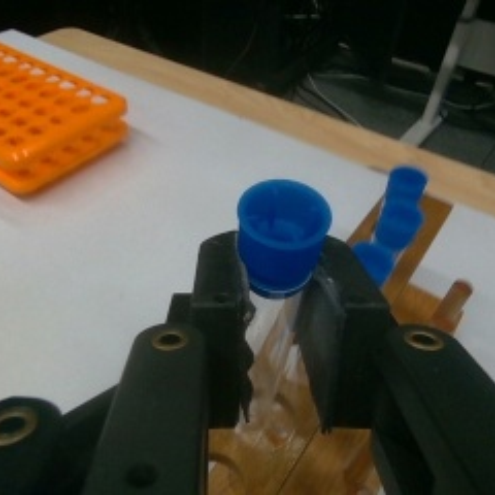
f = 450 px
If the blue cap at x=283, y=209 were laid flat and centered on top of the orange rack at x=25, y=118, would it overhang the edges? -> no
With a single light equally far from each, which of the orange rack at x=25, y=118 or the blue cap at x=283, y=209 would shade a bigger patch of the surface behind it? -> the orange rack
